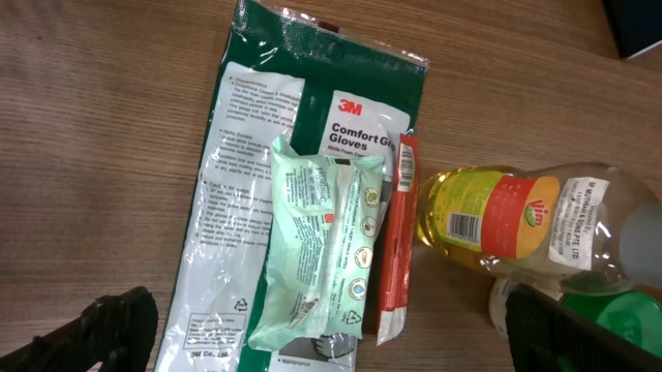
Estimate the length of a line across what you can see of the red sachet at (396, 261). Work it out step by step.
Real span ~ 14.3 cm
Opposite edges: (389, 339), (408, 134)
Span in pixels = sqrt((408 - 389)**2 + (339 - 134)**2) = 206 px
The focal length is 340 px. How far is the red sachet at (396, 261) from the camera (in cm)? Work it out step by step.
Depth = focal length * real span / span in pixels = 340 * 14.3 / 206 = 23.6 cm
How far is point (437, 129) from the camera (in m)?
0.26
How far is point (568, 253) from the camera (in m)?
0.14
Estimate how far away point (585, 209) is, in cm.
14.1
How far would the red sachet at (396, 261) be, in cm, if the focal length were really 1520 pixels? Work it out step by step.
Depth = focal length * real span / span in pixels = 1520 * 14.3 / 206 = 105.5 cm
